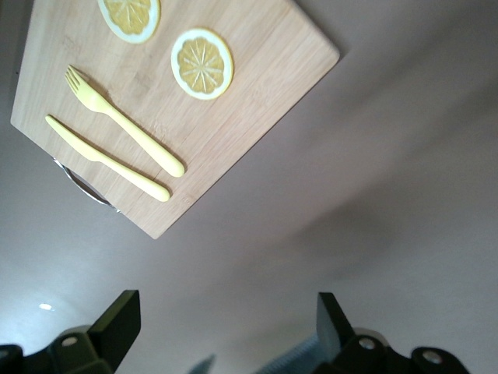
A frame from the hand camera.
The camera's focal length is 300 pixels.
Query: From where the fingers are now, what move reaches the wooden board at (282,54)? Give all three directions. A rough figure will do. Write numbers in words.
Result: Thirty-eight millimetres right, one hundred fifty-eight millimetres up, one hundred one millimetres forward.
